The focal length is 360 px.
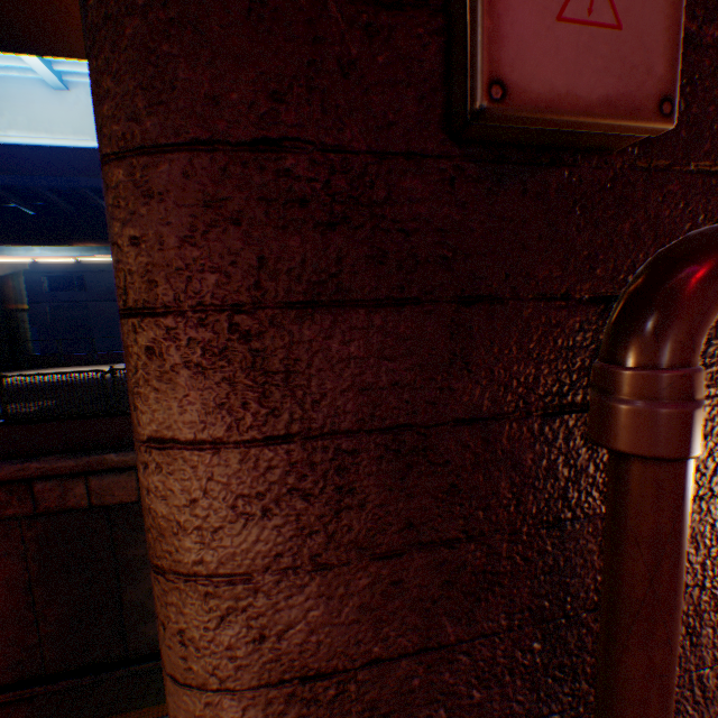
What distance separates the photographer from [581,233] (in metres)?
1.17

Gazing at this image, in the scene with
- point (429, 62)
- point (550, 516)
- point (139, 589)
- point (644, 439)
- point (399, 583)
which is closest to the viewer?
point (644, 439)

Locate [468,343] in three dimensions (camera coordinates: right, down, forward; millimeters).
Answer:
(344, -48, 1130)

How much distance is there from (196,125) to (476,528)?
1458 mm

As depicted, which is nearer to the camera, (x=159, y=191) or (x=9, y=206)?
(x=159, y=191)

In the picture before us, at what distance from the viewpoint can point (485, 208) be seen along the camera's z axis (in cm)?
109

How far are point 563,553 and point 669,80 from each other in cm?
150

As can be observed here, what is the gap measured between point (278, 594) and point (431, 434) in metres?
0.68

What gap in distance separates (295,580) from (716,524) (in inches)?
66.1

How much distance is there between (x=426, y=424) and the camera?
1.13 metres

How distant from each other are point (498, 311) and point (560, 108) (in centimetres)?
54

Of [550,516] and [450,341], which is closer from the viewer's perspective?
[450,341]

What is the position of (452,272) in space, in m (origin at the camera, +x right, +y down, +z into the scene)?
(0.28, -0.26, 1.09)

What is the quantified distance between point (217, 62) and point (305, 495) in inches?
46.6

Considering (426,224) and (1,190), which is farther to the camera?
(1,190)

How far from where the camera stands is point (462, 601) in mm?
1242

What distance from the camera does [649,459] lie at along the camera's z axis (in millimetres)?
944

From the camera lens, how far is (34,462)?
880cm

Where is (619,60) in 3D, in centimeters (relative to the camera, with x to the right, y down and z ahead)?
(67, -77, 93)

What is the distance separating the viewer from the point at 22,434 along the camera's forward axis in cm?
901

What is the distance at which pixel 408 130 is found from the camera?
39.9 inches

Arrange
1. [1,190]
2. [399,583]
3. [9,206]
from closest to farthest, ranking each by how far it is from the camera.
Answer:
1. [399,583]
2. [1,190]
3. [9,206]

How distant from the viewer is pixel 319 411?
1056 mm
